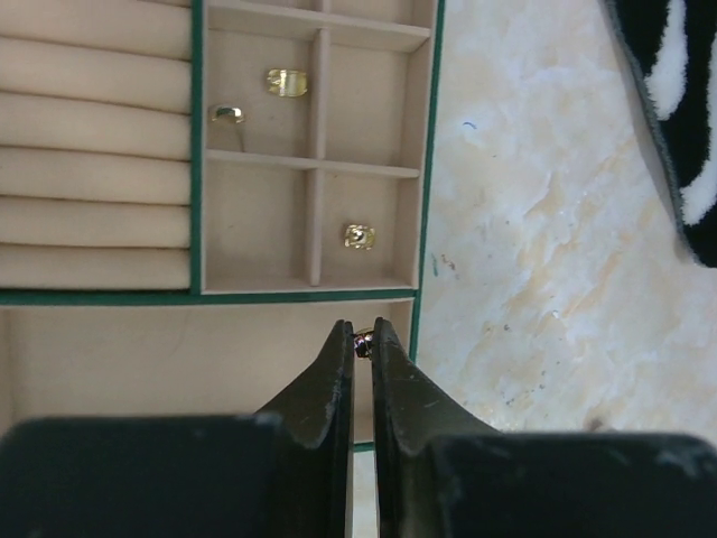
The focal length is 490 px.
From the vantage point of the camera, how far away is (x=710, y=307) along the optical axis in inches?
11.34

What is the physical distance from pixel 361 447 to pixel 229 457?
0.211ft

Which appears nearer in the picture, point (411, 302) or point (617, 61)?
point (411, 302)

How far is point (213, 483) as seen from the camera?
31 mm

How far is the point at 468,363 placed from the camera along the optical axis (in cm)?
23.9

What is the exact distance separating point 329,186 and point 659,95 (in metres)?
0.167

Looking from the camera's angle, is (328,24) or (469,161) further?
(469,161)

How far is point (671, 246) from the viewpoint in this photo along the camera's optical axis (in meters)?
0.269

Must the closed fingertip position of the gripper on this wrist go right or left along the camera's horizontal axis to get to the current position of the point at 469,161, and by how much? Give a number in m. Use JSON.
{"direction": "right", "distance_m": 0.049}

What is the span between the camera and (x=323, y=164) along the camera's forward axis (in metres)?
0.176

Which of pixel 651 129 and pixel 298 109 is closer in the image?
pixel 298 109

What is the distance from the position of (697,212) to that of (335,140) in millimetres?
199

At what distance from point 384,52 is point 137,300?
0.133 metres

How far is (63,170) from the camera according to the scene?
0.500 ft

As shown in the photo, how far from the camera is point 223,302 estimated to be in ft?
0.565

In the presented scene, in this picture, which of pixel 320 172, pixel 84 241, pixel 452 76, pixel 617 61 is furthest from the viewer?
pixel 617 61

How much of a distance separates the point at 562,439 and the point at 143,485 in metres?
0.028

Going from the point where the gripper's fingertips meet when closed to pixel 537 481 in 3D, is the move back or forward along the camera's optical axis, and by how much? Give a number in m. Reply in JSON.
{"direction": "back", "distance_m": 0.118}

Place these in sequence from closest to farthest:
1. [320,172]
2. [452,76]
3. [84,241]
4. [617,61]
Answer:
[84,241]
[320,172]
[452,76]
[617,61]

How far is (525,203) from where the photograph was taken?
0.764ft

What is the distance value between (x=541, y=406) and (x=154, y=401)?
19.3cm

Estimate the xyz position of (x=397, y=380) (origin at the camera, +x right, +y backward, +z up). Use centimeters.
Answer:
(0.8, -9.5, -2.2)

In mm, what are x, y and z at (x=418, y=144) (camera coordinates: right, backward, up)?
(23, -188, 49)

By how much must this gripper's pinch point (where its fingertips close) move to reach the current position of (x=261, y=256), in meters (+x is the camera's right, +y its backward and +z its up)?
(-0.040, -0.043, 0.024)

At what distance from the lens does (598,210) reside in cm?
24.7

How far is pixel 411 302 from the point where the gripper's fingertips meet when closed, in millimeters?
52

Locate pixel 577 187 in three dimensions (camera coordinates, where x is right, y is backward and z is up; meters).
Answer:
(0.110, -0.241, 0.041)
